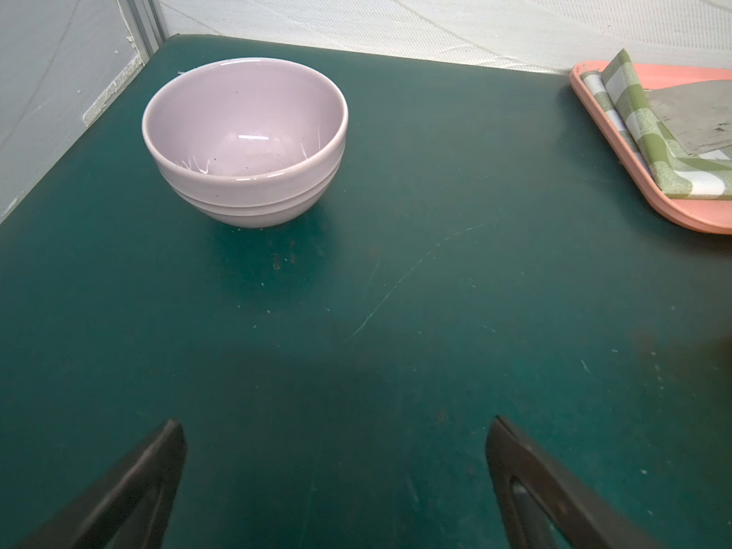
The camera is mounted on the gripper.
<question>In the wrist cam view, is the lilac bowl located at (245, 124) up or down from where the gripper points, and by how much in cm?</question>
<answer>up 7.4</answer>
<question>Measured only along the gripper's pointing direction, how far away from the fingertips is the lilac bowl in cm? Just the number.</question>
<answer>18.5</answer>
<question>Is the lilac bowl left or right of the gripper, and by how much in cm?</question>
<answer>left 6.6</answer>
